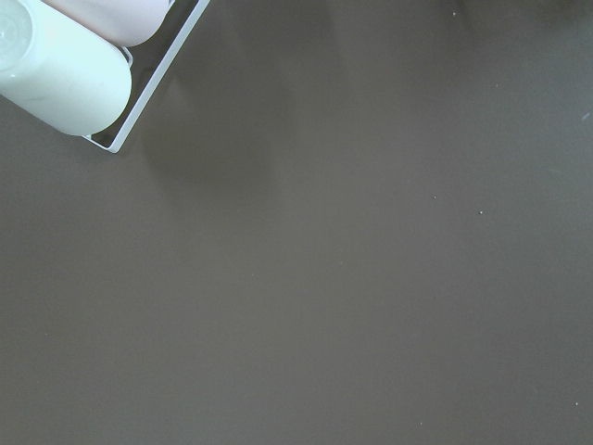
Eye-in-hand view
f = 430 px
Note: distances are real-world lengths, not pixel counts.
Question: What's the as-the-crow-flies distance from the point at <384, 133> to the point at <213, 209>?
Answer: approx 16.6 centimeters

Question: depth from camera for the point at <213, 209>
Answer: It's roughly 38.5 centimeters from the lens.

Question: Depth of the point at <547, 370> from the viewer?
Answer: Depth: 36.5 centimeters.

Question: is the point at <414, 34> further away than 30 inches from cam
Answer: no

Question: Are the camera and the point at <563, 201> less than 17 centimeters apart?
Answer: no

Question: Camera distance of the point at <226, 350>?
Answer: I'd say 37.7 centimeters.

